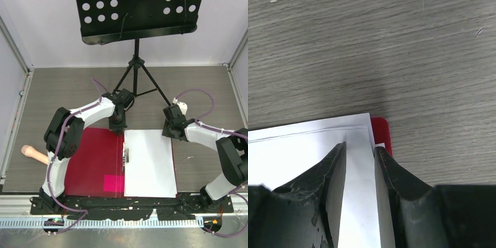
What's the straight distance from the spot at pixel <375, 126> over to the spot at pixel <431, 171>?
A: 1 inch B: 2 inches
Answer: B: 2 inches
Judging from the image, how far is the spot at pixel <428, 82> from the spot at pixel <316, 192>, in inches?
Answer: 4 inches.
Quick one: depth of the spot at pixel <303, 183>?
A: 3 inches B: 2 inches
Answer: A: 3 inches
Which has more distance from the camera: the spot at pixel <316, 192> or the red folder at <382, 129>?
A: the spot at pixel <316, 192> B: the red folder at <382, 129>
Answer: B: the red folder at <382, 129>
Based on this photo, what's the distance between the spot at pixel <303, 183> and the red folder at <382, 129>?
A: 5 inches B: 1 inch C: 2 inches D: 3 inches
Answer: D: 3 inches
camera to the spot at pixel <308, 150> distance pls
A: 19 inches B: 6 inches C: 11 inches D: 33 inches
Answer: B: 6 inches
Give the depth of the spot at pixel <299, 49> relative to the camera.
A: 54 inches B: 26 inches C: 6 inches D: 12 inches
Answer: C: 6 inches
Distance of the spot at pixel <428, 82> from camera < 2 inches?
A: No B: Yes
Answer: A: No
